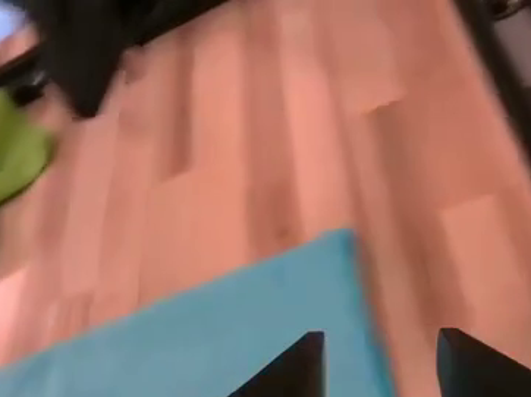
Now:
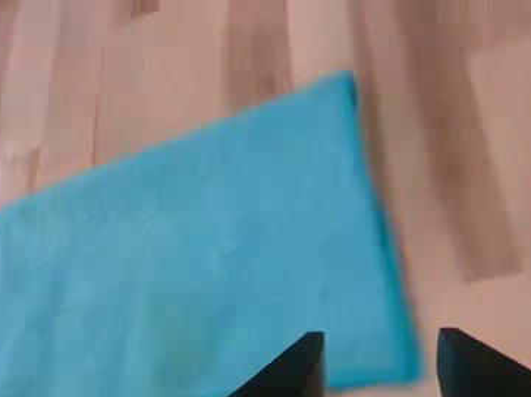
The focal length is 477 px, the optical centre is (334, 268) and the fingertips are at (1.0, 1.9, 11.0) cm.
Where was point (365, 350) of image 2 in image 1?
out of view
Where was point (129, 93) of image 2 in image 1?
[169, 242]
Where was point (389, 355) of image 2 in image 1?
out of view
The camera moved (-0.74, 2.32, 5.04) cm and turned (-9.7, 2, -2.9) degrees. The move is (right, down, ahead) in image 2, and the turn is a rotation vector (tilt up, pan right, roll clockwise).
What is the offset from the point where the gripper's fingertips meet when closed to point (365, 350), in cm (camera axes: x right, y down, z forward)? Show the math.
Match in image 1: out of view, so can't triangulate
Estimated depth ≈ 19.2 cm
Right of the camera = (x - centre x) * depth / focal length = (365 - 334) * 19.2 / 477 = 1.2 cm
Down from the camera = (y - centre y) * depth / focal length = (350 - 268) * 19.2 / 477 = 3.3 cm
From the fingertips = (right, down, depth) - fingertips = (1.2, 3.3, 19.2) - (1.0, 1.9, 11.0) = (0.2, 1.4, 8.2) cm
Would the fingertips close on that exact spot? no
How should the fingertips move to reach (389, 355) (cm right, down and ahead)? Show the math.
Match in image 1: out of view, so can't triangulate
Estimated depth ≈ 18.9 cm
Right of the camera = (x - centre x) * depth / focal length = (389 - 334) * 18.9 / 477 = 2.2 cm
Down from the camera = (y - centre y) * depth / focal length = (355 - 268) * 18.9 / 477 = 3.4 cm
From the fingertips = (right, down, depth) - fingertips = (2.2, 3.4, 18.9) - (1.0, 1.9, 11.0) = (1.2, 1.5, 7.9) cm
Would the fingertips close on that exact spot? no
